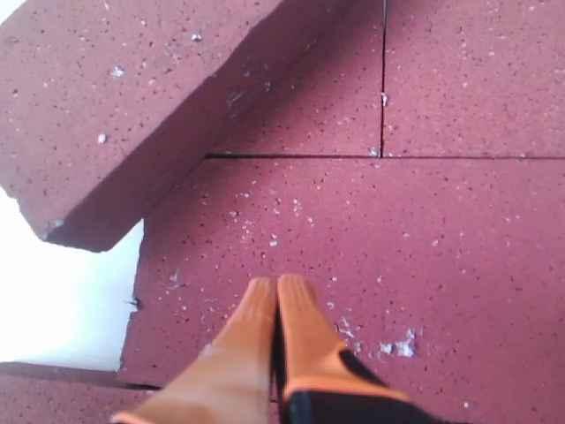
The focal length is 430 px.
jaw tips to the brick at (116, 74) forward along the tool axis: 121 millimetres
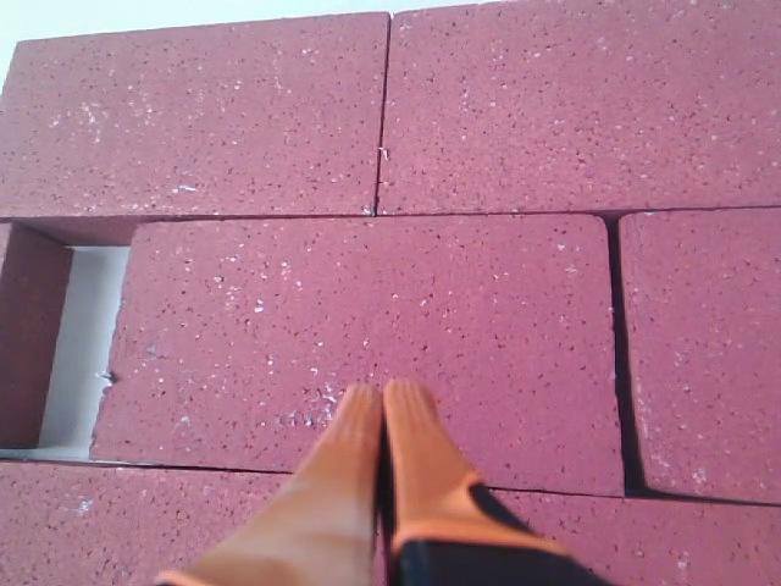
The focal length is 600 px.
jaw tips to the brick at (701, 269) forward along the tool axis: 133 millimetres
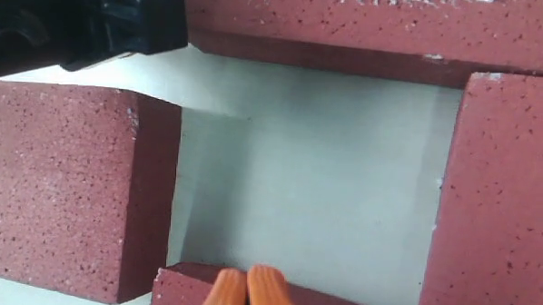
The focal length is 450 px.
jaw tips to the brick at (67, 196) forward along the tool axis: 136 millimetres
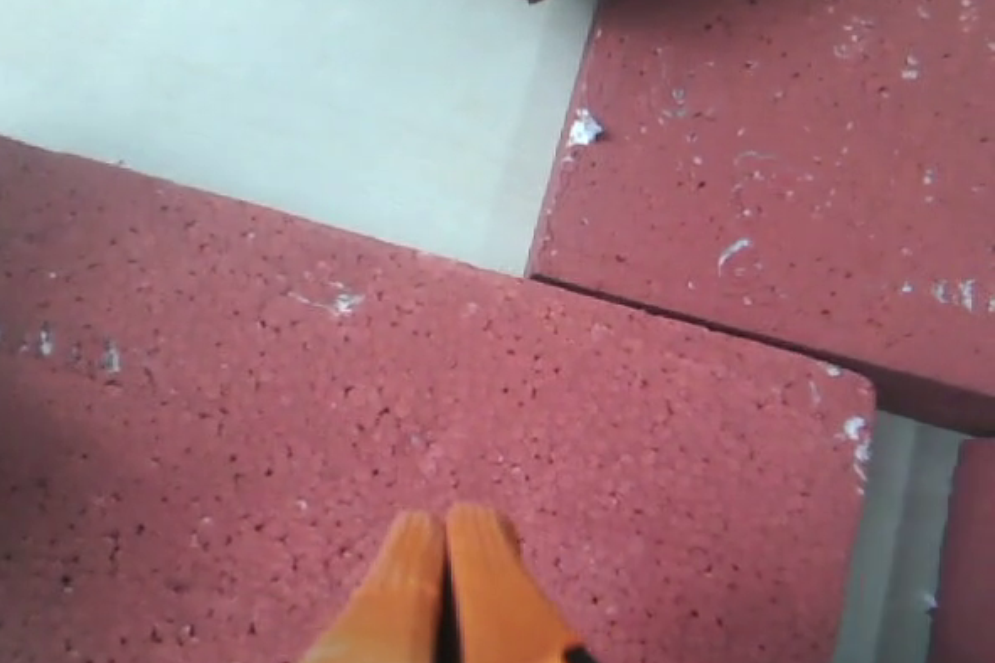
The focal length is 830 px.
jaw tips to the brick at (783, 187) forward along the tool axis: 96 millimetres
